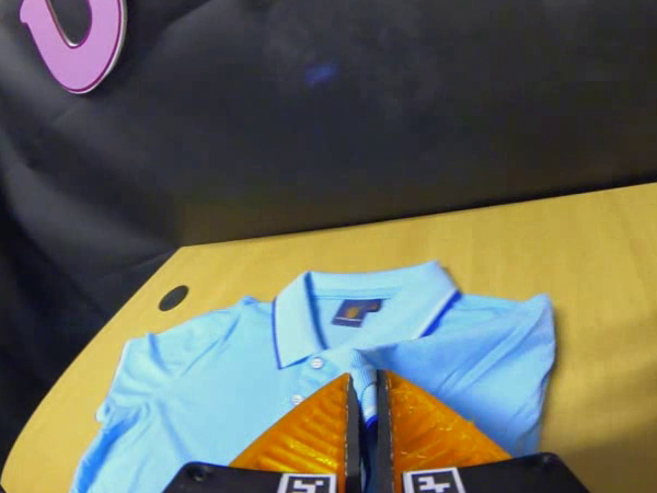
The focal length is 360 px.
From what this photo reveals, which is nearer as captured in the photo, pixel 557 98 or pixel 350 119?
pixel 557 98

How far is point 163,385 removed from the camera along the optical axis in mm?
291

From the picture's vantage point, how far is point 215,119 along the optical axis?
0.344m

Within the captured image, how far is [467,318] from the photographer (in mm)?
232

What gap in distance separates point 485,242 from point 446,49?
192 millimetres

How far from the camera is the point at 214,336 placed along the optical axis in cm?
32.8

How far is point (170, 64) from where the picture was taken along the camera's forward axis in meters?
0.306

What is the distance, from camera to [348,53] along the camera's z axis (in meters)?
0.259

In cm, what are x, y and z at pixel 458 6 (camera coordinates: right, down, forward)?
(9.8, -21.6, 20.1)

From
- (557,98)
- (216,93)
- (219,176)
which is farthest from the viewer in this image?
(219,176)

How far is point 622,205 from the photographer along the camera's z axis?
0.228m

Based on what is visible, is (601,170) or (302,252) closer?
(601,170)

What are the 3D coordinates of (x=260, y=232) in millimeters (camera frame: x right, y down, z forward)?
(-89, -19, 449)

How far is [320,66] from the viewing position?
0.901 ft

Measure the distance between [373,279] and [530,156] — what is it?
195 mm

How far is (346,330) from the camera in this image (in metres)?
0.283

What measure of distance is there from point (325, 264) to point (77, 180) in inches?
18.24

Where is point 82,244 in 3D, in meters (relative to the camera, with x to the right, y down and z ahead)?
(-0.469, 0.007, 0.544)

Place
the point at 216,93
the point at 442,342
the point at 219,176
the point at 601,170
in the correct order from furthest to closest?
the point at 219,176
the point at 216,93
the point at 601,170
the point at 442,342

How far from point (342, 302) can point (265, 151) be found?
0.194 meters

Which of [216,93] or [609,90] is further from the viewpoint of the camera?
[216,93]

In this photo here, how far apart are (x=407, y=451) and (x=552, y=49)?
316mm

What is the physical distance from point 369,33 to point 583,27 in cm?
18.6
